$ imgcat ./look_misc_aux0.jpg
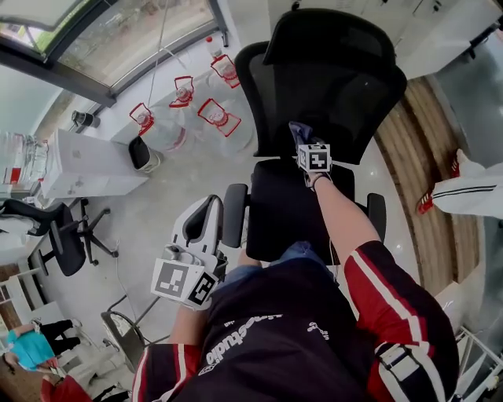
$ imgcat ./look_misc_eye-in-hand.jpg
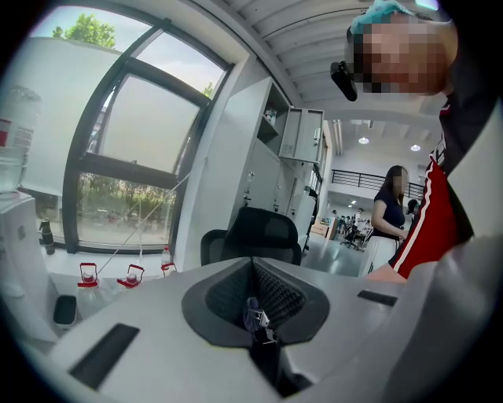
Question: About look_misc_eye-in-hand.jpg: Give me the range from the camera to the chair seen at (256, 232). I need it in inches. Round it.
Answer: 21

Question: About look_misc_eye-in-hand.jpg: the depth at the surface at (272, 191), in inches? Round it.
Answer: 30

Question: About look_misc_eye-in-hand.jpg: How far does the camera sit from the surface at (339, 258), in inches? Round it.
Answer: 91

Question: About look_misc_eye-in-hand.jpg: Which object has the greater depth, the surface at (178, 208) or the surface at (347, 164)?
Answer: surface at (347, 164)

